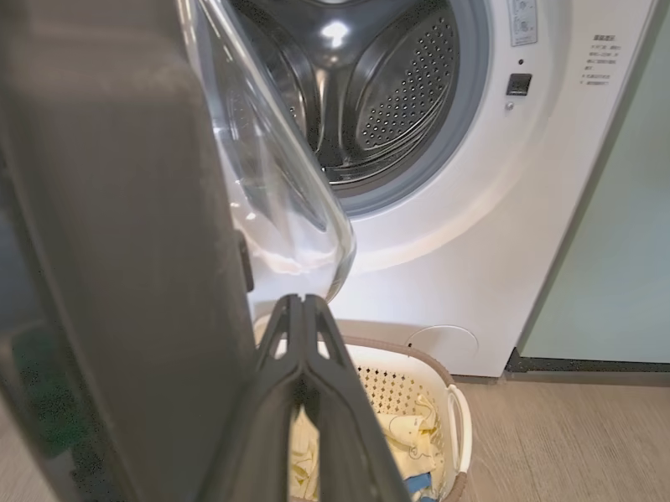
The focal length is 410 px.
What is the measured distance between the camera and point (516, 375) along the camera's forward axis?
73.7 centimetres

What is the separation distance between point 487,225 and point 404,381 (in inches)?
9.76

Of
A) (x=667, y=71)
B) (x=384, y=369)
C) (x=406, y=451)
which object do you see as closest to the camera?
(x=667, y=71)

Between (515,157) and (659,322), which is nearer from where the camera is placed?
(515,157)

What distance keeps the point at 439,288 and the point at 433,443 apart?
0.655ft

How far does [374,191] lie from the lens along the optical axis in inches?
20.71

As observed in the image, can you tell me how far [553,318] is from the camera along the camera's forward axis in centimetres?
61.3

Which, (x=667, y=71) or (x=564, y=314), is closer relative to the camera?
(x=667, y=71)

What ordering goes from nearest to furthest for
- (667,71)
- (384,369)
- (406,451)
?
(667,71) < (406,451) < (384,369)

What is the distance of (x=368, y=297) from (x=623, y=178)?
1.113 ft

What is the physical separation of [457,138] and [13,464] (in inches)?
30.79

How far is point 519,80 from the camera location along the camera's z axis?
436 millimetres

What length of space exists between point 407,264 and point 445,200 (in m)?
0.099

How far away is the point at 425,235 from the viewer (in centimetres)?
55.1

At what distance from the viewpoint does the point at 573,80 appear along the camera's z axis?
1.371 ft

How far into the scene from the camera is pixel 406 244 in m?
0.562

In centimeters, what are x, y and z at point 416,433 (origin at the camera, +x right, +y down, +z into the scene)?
(9.7, 22.0, 50.3)

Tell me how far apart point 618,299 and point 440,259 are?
259mm

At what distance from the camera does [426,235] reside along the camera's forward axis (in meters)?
0.551

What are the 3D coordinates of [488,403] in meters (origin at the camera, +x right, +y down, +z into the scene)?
(0.250, 0.249, 0.689)

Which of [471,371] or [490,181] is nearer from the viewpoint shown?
[490,181]

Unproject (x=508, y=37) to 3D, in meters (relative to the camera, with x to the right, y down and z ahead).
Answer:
(0.171, -0.211, 0.412)

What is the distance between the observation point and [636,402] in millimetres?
706
